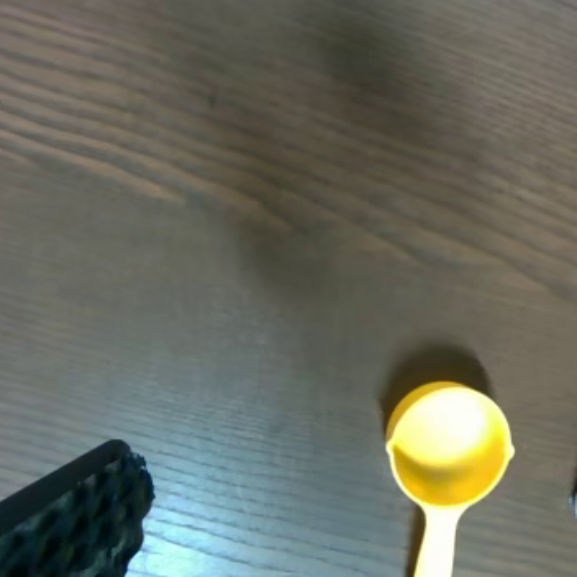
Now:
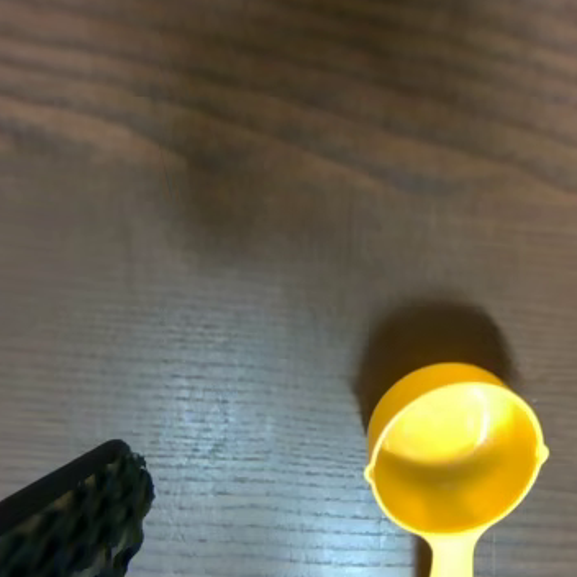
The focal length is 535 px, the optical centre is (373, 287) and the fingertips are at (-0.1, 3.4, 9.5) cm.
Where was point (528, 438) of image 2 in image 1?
[500, 438]
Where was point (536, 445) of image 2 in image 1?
[505, 444]
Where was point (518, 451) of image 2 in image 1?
[492, 451]
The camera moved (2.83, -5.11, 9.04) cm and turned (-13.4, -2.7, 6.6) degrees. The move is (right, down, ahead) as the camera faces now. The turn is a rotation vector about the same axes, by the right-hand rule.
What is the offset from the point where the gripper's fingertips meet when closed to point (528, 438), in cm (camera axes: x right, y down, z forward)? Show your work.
Match in image 1: (500, 438)
Lens distortion: small
Without the rotation = (500, 438) rotated by (13.4, 2.7, -6.6) degrees = (531, 294)
Parallax in y = 294 - 438 = -144 px
Pixels from centre = 294 - 287 = 7 px
Depth = (focal length * move down - pixels from centre * move ahead) / parallax = (535 * (-5.11) - 7 * 9.04) / (-144) = (-2733.85 - 63.28) / (-144) = -2797.13 / (-144) = 19.4 cm
Right of the camera = (x - centre x) * depth / focal length = (528 - 373) * 19.4 / 535 = 5.6 cm
Down from the camera = (y - centre y) * depth / focal length = (438 - 287) * 19.4 / 535 = 5.5 cm
From the fingertips = (right, down, depth) - fingertips = (5.6, 5.5, 19.4) - (-0.1, 3.4, 9.5) = (5.7, 2.1, 9.9) cm
Would closing now pinch that exact spot? no
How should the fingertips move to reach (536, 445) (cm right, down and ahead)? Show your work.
Match in image 1: (505, 444)
Lens distortion: small
Without the rotation = (505, 444) rotated by (13.4, 2.7, -6.6) degrees = (537, 299)
Parallax in y = 299 - 445 = -146 px
Pixels from centre = 299 - 287 = 12 px
Depth = (focal length * move down - pixels from centre * move ahead) / parallax = (535 * (-5.11) - 12 * 9.04) / (-146) = (-2733.85 - 108.48) / (-146) = -2842.33 / (-146) = 19.5 cm
Right of the camera = (x - centre x) * depth / focal length = (536 - 373) * 19.5 / 535 = 5.9 cm
Down from the camera = (y - centre y) * depth / focal length = (445 - 287) * 19.5 / 535 = 5.8 cm
From the fingertips = (right, down, depth) - fingertips = (5.9, 5.8, 19.5) - (-0.1, 3.4, 9.5) = (6.0, 2.4, 10.0) cm
Would closing now pinch that exact spot? no
